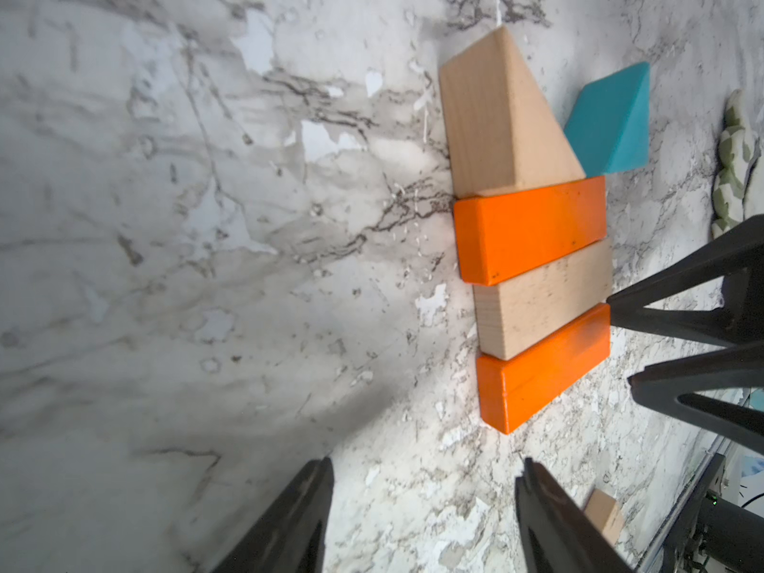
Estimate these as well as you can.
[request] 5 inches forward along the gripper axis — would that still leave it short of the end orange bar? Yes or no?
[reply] no
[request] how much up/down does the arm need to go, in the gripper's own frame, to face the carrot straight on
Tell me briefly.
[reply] Target offset 2.1 inches up.
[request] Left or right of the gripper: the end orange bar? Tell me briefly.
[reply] I'd say right.
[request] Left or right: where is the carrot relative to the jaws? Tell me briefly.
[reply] My answer: right.
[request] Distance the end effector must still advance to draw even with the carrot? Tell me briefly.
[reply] About 2.3 inches along the axis.
